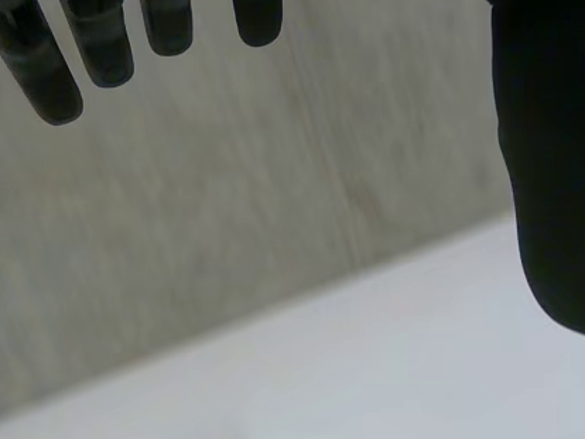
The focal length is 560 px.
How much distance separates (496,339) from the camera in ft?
1.746

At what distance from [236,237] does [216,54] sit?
0.227 m

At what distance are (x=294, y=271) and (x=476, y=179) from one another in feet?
0.954

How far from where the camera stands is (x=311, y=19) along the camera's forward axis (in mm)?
688

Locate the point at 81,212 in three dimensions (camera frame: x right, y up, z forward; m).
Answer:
(-0.253, 0.008, 0.656)

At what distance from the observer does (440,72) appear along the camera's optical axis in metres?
0.748

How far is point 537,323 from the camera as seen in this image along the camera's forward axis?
0.537 metres

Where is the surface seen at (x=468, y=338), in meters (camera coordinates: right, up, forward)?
(0.173, -0.118, 0.548)

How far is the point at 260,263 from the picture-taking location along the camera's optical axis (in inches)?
28.76

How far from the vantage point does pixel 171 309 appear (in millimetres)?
710

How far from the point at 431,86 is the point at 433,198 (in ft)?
0.494

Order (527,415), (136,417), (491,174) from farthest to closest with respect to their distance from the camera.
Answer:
1. (491,174)
2. (136,417)
3. (527,415)

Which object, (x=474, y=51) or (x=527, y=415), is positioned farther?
(x=474, y=51)

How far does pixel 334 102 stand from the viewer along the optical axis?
0.715 m

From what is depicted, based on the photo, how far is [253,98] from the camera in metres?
0.687

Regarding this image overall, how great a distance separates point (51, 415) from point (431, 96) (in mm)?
629

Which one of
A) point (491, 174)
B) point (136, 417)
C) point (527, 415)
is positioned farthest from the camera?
point (491, 174)

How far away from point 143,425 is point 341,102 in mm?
452

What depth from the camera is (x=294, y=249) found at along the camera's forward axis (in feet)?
2.427

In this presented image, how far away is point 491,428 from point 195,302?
1.337ft

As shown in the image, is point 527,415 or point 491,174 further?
point 491,174

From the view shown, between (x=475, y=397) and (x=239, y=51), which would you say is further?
(x=239, y=51)

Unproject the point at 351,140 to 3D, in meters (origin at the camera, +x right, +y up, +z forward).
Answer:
(0.076, 0.103, 0.732)
